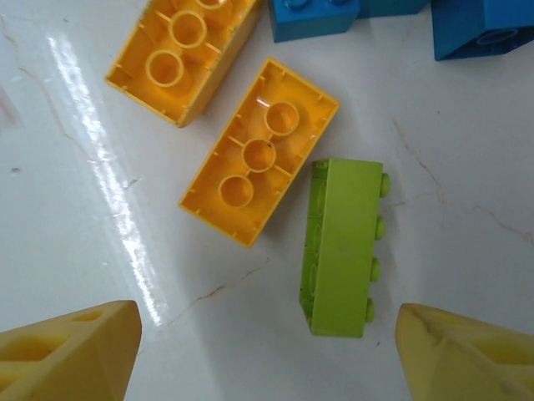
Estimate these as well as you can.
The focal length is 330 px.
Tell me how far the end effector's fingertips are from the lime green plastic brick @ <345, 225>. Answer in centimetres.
About 4.1 centimetres
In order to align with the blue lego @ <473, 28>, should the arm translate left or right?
Right
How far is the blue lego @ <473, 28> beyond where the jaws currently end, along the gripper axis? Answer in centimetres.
About 6.3 centimetres
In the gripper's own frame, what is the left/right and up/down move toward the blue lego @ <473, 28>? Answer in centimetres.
7.2 centimetres to the right, then 7.5 centimetres up
